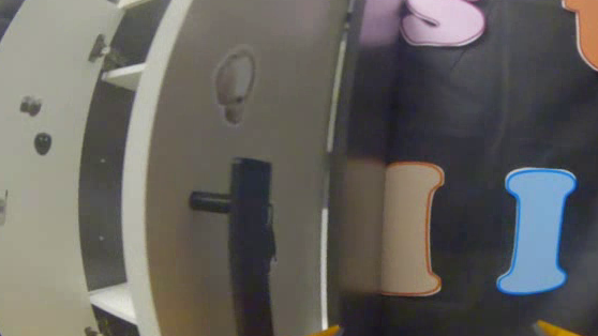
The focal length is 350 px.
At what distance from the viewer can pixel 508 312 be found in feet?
1.862

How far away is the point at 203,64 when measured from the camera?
6.53 inches

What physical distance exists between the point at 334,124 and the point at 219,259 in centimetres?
22.1

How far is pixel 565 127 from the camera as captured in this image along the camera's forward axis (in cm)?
54.6

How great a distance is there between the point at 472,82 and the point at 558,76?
0.200 metres

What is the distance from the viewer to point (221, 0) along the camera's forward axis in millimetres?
166

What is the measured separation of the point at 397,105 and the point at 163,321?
646mm

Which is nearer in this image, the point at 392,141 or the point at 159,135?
the point at 159,135

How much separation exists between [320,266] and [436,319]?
44.9 cm

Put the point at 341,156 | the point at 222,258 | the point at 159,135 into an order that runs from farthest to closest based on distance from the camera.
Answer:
the point at 341,156
the point at 222,258
the point at 159,135

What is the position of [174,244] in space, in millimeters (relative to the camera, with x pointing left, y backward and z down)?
(61, -151, 37)

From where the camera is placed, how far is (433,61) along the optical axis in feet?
2.167

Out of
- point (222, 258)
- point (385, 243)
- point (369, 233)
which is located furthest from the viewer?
point (385, 243)

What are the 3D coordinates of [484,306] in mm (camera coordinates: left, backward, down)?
(-369, -588, 337)

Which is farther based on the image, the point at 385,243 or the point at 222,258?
the point at 385,243

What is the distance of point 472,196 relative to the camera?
611 millimetres

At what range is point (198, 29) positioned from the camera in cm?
15.6

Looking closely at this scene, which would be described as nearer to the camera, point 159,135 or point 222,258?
point 159,135

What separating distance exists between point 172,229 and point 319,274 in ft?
0.769

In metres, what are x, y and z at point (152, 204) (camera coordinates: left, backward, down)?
(0.065, -0.140, 0.016)

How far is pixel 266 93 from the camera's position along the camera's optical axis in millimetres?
233

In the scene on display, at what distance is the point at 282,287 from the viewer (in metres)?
0.263

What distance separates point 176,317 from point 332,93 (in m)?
0.292
